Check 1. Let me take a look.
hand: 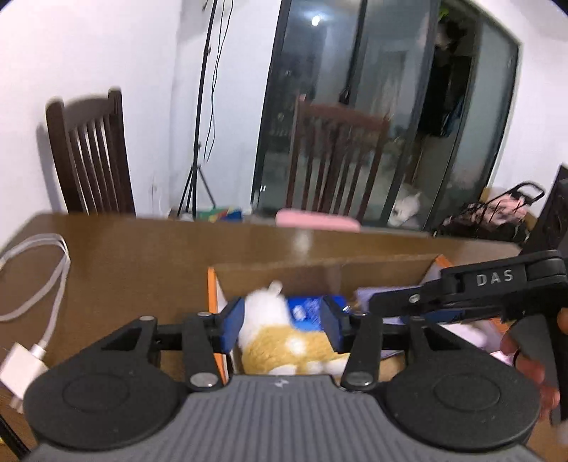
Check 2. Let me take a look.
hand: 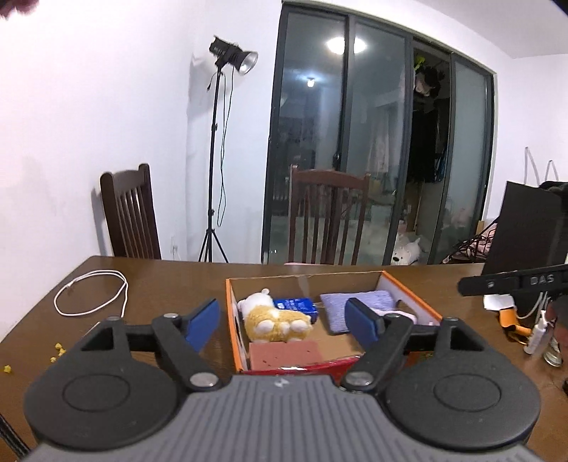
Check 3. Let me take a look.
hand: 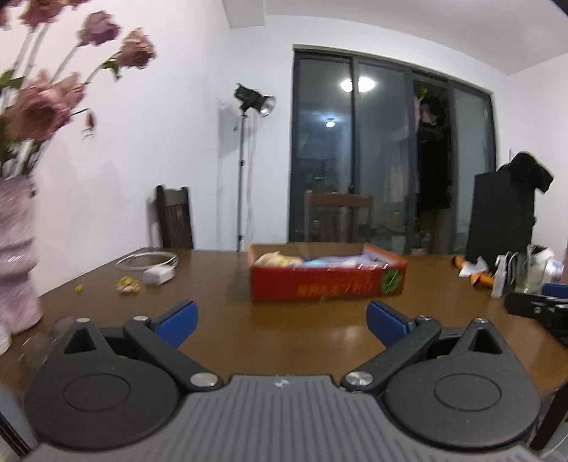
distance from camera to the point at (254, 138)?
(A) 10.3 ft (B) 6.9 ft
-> B
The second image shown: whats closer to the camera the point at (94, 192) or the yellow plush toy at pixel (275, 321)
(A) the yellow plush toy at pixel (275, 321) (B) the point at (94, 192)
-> A
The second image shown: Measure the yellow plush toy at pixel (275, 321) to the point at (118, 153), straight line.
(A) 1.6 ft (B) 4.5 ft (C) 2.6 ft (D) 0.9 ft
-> C
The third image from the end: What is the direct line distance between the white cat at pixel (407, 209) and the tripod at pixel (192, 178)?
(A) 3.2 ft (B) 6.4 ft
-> B
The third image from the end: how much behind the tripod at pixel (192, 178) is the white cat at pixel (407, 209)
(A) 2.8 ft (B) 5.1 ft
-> A
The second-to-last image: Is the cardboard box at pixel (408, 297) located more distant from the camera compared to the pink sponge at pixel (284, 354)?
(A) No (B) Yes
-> B
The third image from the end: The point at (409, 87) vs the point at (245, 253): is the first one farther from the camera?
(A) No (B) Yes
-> B
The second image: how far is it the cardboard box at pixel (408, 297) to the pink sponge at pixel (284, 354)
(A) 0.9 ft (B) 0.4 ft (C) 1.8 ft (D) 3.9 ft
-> A
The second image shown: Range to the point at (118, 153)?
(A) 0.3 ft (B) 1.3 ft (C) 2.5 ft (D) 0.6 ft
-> C
